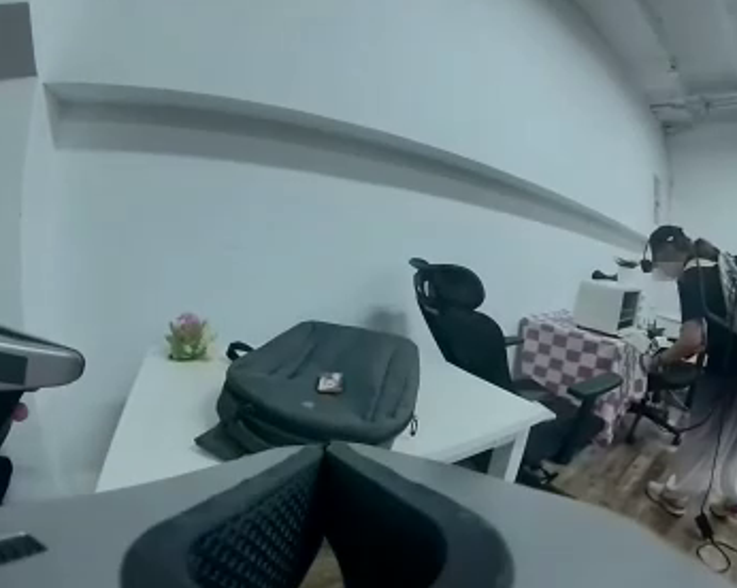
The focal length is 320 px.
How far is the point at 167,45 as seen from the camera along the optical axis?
2.112 feet

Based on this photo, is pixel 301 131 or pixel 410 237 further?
pixel 410 237

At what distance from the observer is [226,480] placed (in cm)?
7.5

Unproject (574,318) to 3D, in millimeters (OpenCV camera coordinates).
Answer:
(1183, 144, 1714)

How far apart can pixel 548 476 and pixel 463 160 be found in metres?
1.327

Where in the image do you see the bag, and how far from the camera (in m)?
(324, 378), 0.598 m

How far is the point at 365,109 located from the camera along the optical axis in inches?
39.11

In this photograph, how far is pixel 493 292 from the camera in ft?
5.581

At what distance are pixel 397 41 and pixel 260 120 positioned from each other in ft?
1.974

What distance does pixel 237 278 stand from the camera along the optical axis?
39.54 inches

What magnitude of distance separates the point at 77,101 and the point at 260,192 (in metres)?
0.650

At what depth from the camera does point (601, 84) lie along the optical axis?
6.447 feet

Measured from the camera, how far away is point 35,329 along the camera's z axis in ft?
1.972

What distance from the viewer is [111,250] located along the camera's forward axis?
783 mm

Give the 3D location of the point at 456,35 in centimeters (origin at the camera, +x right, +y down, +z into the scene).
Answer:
(41.2, -111.9, 116.1)

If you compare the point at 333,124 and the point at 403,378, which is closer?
the point at 403,378

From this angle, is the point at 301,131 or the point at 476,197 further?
the point at 476,197

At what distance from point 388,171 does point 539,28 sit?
146.5 cm
